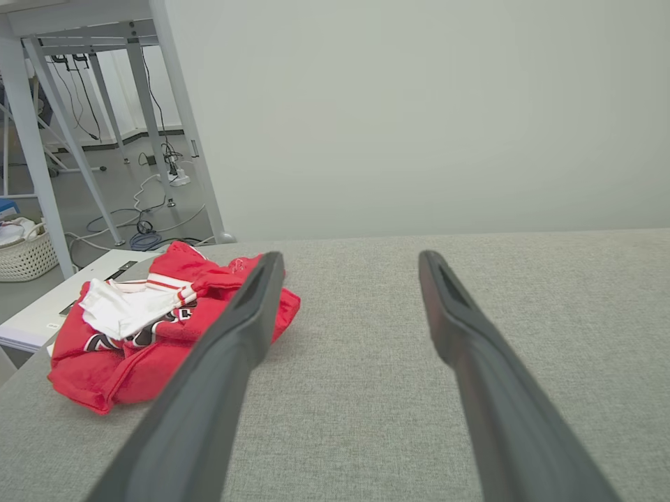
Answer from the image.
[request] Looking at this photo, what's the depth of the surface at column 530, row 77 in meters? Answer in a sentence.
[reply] The depth of the surface at column 530, row 77 is 0.552 m.
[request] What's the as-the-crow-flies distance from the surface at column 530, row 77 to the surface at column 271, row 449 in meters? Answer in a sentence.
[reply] Between the surface at column 530, row 77 and the surface at column 271, row 449, the distance is 0.649 m.
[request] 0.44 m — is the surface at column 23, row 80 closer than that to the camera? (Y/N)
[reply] N.
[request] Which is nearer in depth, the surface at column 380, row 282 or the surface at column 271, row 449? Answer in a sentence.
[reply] Between the surface at column 271, row 449 and the surface at column 380, row 282, the nearer to the camera turns out to be the surface at column 271, row 449.
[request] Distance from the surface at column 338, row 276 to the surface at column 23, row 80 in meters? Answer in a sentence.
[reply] Between the surface at column 23, row 80 and the surface at column 338, row 276, the distance is 0.974 m.
